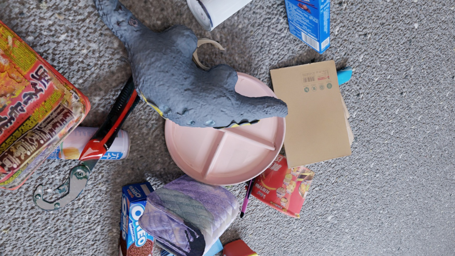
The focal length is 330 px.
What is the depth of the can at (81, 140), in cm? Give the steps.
Edge pixels: (50, 154), (128, 154)
Real span ≈ 12.8 cm
Span in the image = 128 - 50 = 78 px
Distance = focal length × real span / span in the image = 330 × 12.8 / 78 = 54.2 cm
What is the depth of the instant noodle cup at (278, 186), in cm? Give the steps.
Edge pixels: (256, 177), (303, 202)
Real span ≈ 12.1 cm
Span in the image = √((303 - 256)² + (202 - 177)²) = 53 px
Distance = focal length × real span / span in the image = 330 × 12.1 / 53 = 75.3 cm
